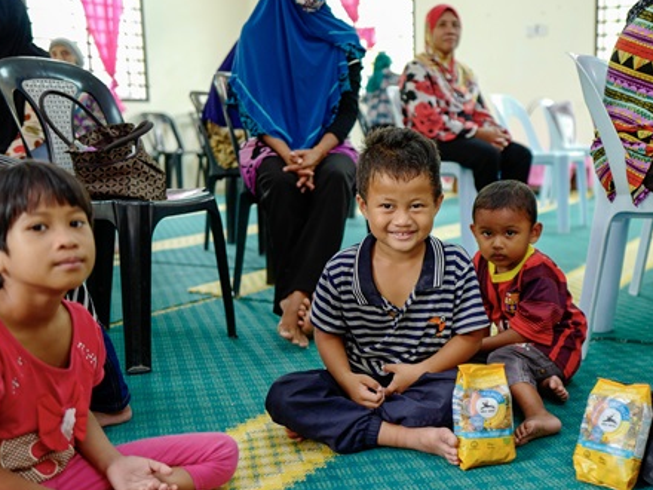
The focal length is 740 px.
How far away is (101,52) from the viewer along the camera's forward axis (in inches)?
262

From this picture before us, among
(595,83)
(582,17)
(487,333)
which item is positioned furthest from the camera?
(582,17)

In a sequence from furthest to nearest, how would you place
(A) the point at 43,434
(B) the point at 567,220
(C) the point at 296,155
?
(B) the point at 567,220 > (C) the point at 296,155 > (A) the point at 43,434

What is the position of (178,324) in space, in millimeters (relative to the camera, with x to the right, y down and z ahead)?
(-475, 257, 2447)

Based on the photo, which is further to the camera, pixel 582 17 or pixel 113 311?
pixel 582 17

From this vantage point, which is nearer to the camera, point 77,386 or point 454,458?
point 77,386

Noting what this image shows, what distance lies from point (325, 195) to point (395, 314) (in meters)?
0.94

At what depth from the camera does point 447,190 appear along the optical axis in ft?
23.3

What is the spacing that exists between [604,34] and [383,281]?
5.70 meters

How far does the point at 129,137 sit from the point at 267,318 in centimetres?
81

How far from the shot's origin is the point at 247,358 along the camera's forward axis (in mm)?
2054

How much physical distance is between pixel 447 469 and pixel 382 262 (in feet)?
1.41

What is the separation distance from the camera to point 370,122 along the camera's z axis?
4962mm

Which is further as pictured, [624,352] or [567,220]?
[567,220]

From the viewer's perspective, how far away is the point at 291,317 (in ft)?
7.31

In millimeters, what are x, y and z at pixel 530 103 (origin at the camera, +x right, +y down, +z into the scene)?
(1853, -1287, 6651)

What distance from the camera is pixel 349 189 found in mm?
2436

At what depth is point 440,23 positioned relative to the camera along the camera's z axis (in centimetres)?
347

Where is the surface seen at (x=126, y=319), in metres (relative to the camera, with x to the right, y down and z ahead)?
(-0.51, 0.19, 1.95)

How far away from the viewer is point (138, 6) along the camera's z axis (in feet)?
23.2

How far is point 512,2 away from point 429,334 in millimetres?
5847

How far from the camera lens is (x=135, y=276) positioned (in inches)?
76.0

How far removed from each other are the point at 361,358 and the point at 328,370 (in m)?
0.08
